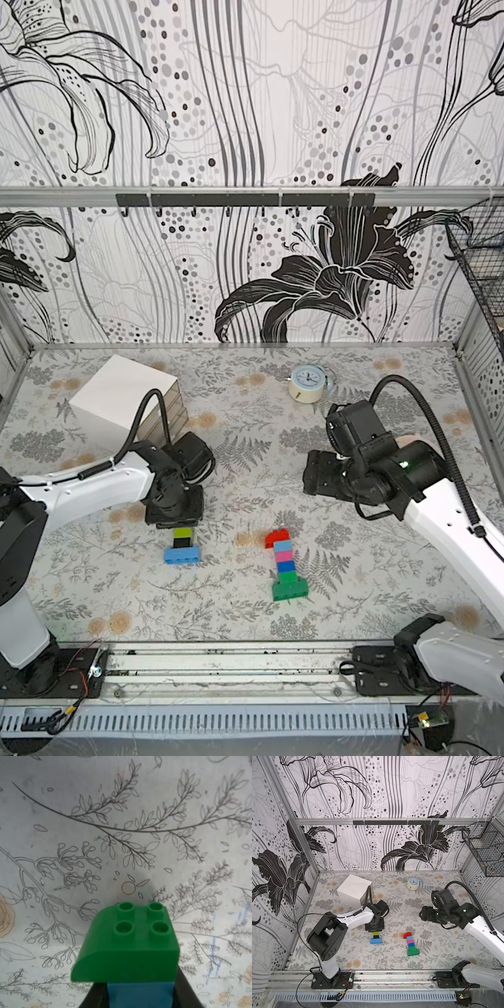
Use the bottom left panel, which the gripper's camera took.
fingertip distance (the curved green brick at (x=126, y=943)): 0.045 m
